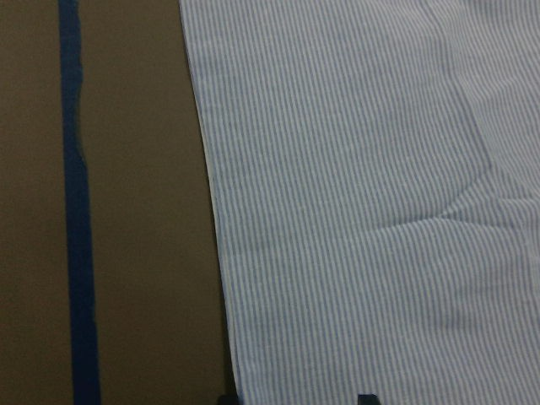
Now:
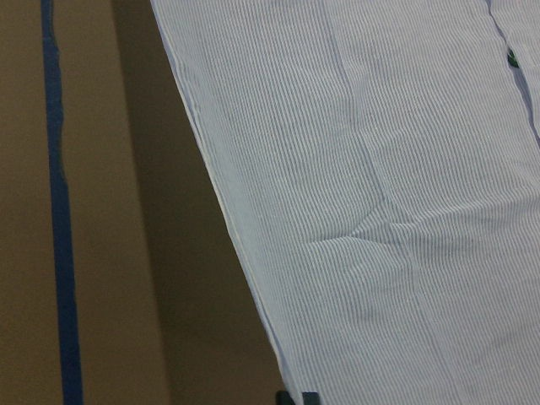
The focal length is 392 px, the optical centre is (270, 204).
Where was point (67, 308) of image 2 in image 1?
[84, 325]
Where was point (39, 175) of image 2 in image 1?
[50, 148]
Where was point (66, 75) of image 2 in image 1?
[85, 23]
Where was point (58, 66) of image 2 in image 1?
[76, 12]
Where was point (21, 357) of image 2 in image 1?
[22, 392]
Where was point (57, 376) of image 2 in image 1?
out of view
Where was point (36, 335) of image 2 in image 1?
[43, 362]
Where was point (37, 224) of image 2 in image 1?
[46, 211]
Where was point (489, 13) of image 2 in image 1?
out of view
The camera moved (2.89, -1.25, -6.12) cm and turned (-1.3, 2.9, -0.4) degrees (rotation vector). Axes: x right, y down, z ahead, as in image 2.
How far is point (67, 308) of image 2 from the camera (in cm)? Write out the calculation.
Same point in image 1: (84, 325)
Lens distortion: small
Without the rotation = (84, 325) rotated by (1.3, -2.9, 0.4) degrees = (60, 317)
Shift in y = 317 - 308 = 9 px, too small to triangulate
Estimated depth: about 21.8 cm
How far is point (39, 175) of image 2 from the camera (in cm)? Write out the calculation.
Same point in image 1: (50, 148)
Lens distortion: small
Without the rotation = (50, 148) rotated by (1.3, -2.9, 0.4) degrees = (23, 135)
Shift in y = 135 - 175 = -40 px
Pixels from centre = 135 - 204 = -69 px
Depth = (focal length * move down - pixels from centre * move ahead) / shift = (392 * (-1.25) - (-69) * (-6.12)) / (-40) = (-490 - 422.28) / (-40) = -912.28 / (-40) = 22.8 cm
